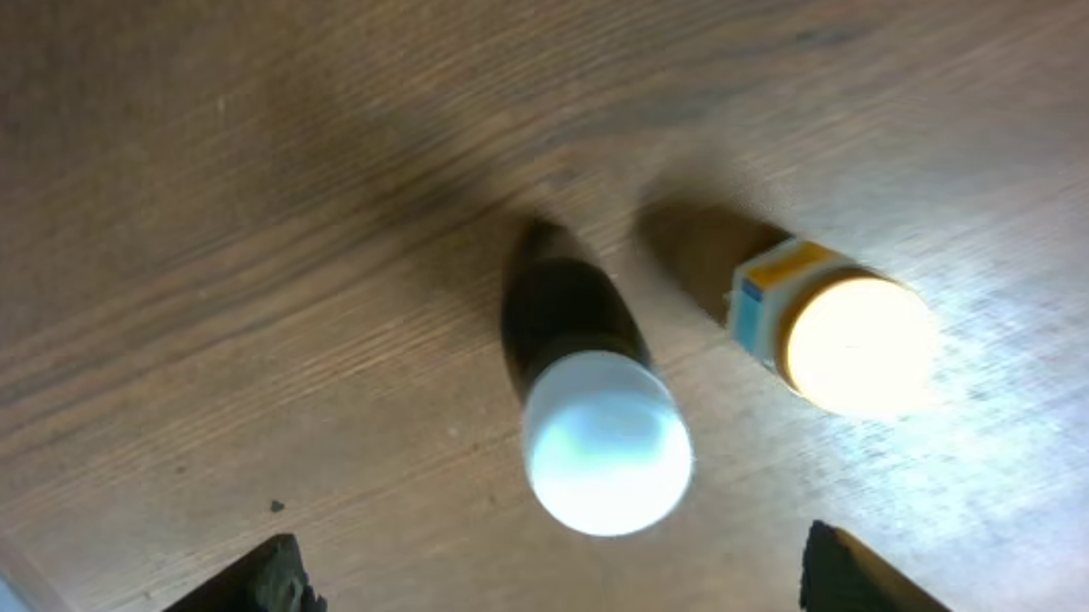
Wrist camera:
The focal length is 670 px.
**Question:** In this picture, how far from the camera is the white cap at 608,451?
A. 116 mm
B. 59 mm
C. 164 mm
D. 83 mm
**Answer:** A

**Question:** How wide is the white cap at 608,451, for grasping purposes?
A. 29 mm
B. 57 mm
C. 15 mm
D. 110 mm
**Answer:** A

